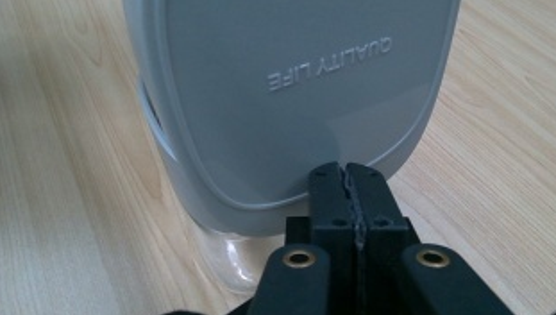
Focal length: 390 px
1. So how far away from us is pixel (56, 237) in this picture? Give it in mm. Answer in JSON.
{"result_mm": 217}
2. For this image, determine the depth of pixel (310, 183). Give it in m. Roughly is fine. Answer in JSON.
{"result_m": 0.10}
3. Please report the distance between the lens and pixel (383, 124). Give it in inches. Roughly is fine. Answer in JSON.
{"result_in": 5}
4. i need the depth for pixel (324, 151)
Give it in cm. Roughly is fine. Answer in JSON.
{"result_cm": 11}
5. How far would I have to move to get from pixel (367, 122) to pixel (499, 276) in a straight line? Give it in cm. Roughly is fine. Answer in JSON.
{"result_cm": 14}
